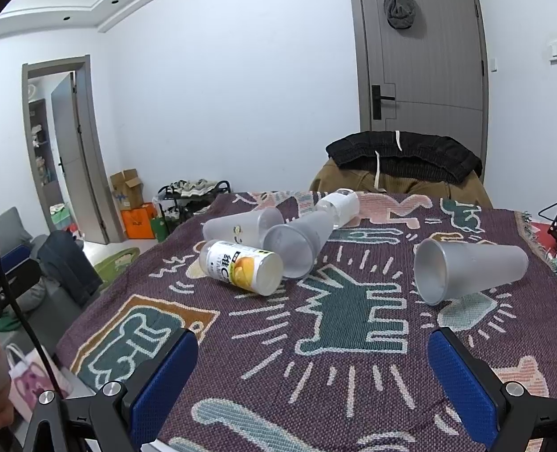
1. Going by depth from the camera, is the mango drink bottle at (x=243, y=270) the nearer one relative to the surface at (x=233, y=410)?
Nope.
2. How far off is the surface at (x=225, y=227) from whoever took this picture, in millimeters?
500
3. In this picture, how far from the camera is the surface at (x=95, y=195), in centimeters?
251
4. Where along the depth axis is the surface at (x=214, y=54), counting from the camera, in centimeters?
178
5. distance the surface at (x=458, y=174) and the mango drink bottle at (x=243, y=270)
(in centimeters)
63
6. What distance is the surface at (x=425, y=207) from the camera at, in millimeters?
561
